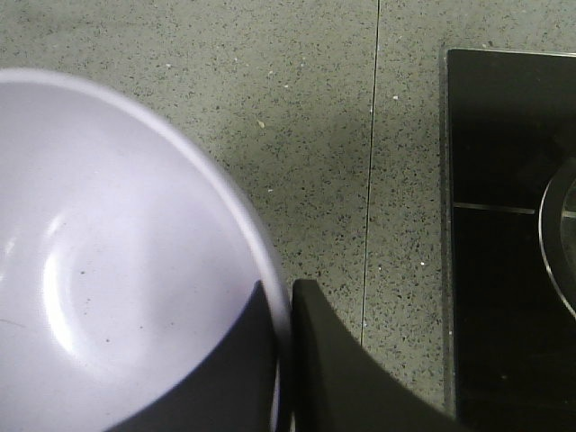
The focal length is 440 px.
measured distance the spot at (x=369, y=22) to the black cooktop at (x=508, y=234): 22.7 cm
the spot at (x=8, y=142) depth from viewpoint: 14.2 cm
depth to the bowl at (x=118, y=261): 15.5 cm
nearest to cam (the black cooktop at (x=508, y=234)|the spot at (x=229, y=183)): the spot at (x=229, y=183)
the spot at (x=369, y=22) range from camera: 41.3 cm
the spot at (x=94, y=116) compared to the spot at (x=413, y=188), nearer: the spot at (x=94, y=116)
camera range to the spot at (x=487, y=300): 30.2 cm
